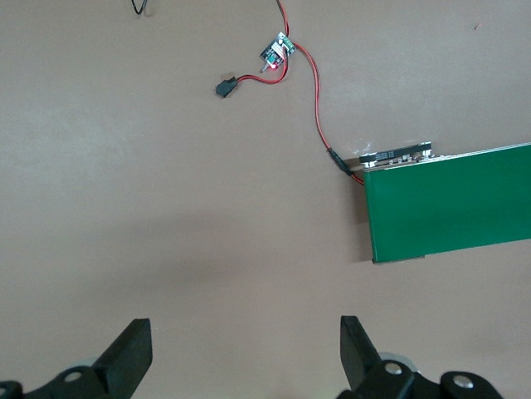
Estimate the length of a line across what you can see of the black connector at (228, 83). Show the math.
Actual span: about 3.8 cm
Opposite edges: (218, 94), (235, 77)
Span in pixels = sqrt((235 - 218)^2 + (94 - 77)^2) = 24 px
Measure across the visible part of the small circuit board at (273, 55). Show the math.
Actual span: about 5.6 cm
Opposite edges: (264, 65), (289, 40)
Span in pixels = sqrt((289 - 264)^2 + (65 - 40)^2) = 35 px
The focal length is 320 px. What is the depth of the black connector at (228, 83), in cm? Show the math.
Distance = focal length * actual span / span in pixels = 320 * 3.8 / 24 = 50.7 cm
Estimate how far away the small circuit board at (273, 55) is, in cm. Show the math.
Distance = focal length * actual span / span in pixels = 320 * 5.6 / 35 = 51.2 cm
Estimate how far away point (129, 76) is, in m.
0.54
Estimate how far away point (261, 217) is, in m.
0.58
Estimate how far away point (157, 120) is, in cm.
55.5
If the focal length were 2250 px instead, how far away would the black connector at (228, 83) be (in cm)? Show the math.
Distance = focal length * actual span / span in pixels = 2250 * 3.8 / 24 = 356.2 cm
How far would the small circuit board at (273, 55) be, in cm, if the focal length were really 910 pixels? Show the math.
Distance = focal length * actual span / span in pixels = 910 * 5.6 / 35 = 145.6 cm
